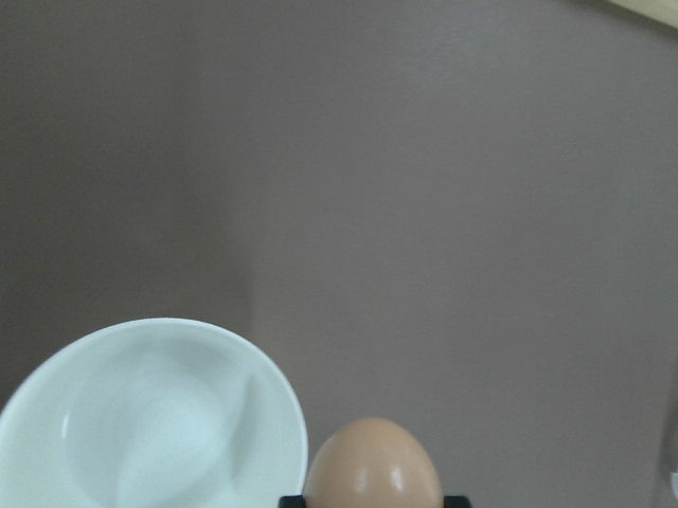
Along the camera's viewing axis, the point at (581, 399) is 0.306 m out.
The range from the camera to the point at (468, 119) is 0.275 m.
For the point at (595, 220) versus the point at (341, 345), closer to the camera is the point at (341, 345).
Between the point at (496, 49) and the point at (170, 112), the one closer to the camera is the point at (170, 112).
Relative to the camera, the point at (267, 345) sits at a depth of 0.249 m.
